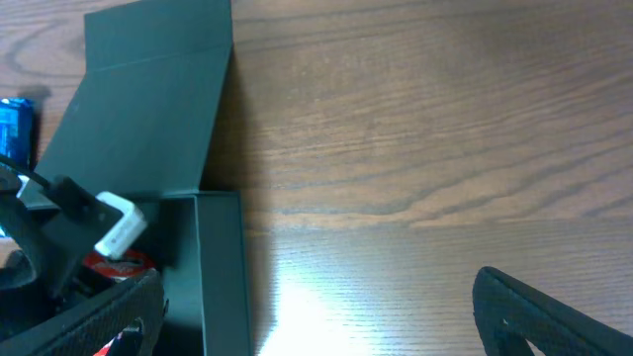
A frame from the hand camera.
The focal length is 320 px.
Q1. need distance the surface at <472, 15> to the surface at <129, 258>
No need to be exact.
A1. 418 millimetres.

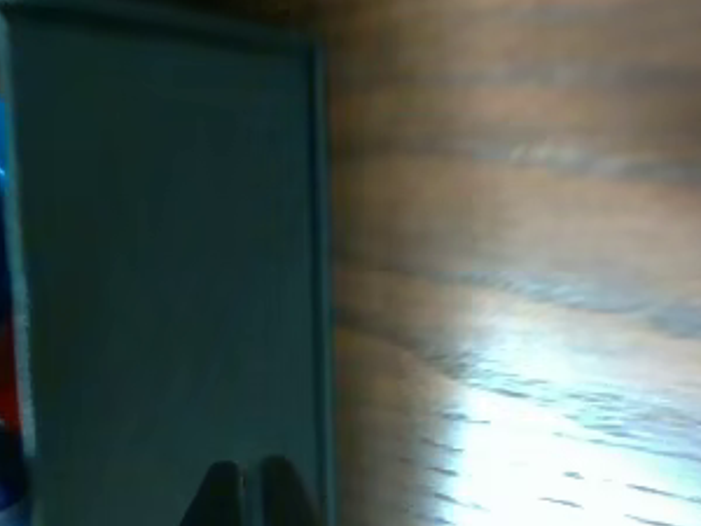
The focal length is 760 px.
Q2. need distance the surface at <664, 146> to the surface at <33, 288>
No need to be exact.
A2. 105 millimetres.

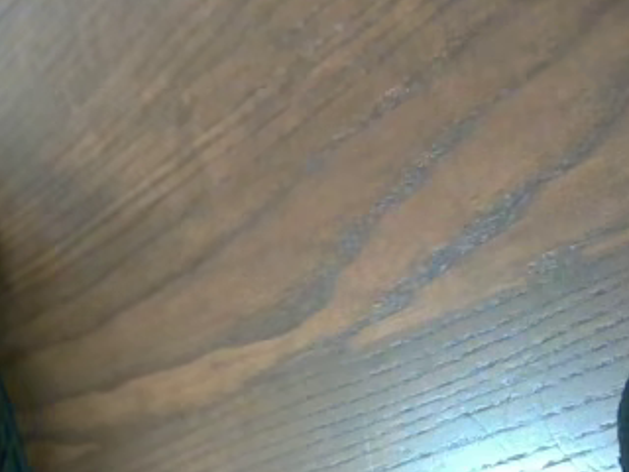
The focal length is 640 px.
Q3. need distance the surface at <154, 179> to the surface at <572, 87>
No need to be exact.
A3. 153 millimetres.

